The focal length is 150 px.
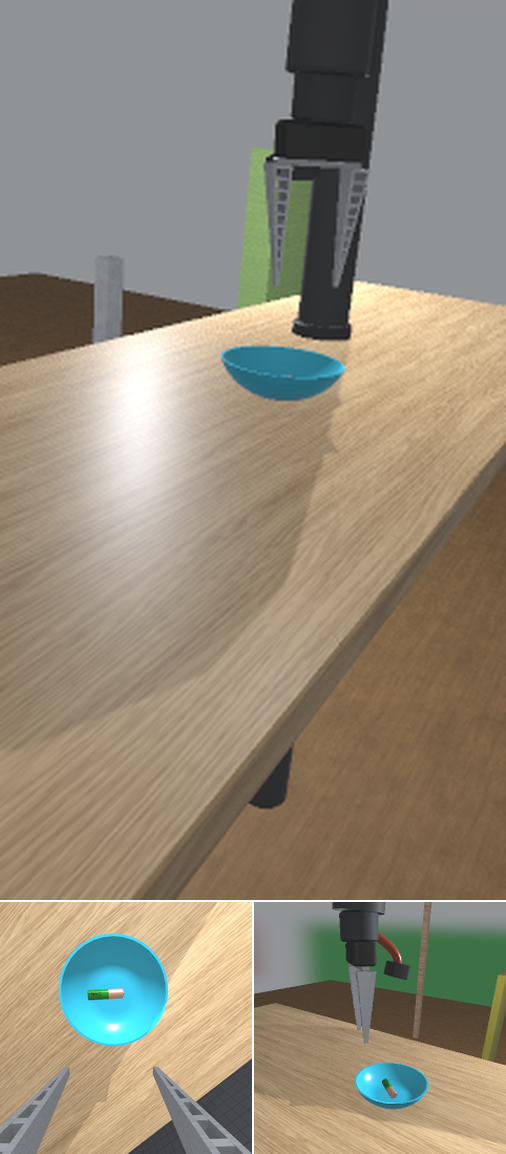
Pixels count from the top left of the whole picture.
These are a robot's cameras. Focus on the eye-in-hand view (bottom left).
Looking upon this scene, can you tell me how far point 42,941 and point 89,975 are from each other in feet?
0.254

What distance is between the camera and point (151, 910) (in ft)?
0.667

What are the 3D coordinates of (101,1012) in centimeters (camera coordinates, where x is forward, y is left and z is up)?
(22.0, 3.8, 2.3)

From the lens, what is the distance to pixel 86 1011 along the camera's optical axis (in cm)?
21.0

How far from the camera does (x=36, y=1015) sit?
0.693 feet

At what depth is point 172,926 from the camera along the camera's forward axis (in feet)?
0.694

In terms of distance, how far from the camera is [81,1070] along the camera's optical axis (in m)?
0.240

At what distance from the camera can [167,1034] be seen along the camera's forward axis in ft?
0.809

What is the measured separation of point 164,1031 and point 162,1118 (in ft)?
0.565

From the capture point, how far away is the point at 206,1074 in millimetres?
274

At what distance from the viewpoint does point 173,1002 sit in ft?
0.775

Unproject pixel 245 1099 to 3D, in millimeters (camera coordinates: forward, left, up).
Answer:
(478, -365, -221)

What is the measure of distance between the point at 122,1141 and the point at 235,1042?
27.7 cm

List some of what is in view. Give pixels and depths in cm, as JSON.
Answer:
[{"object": "bowl", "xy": [109, 972], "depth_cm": 20.9}, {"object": "battery", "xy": [105, 994], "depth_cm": 20.1}]

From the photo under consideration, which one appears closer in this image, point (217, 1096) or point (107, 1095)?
point (107, 1095)

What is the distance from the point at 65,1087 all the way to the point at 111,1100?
0.084m

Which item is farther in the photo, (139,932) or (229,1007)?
(229,1007)

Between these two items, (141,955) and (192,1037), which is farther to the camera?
(192,1037)
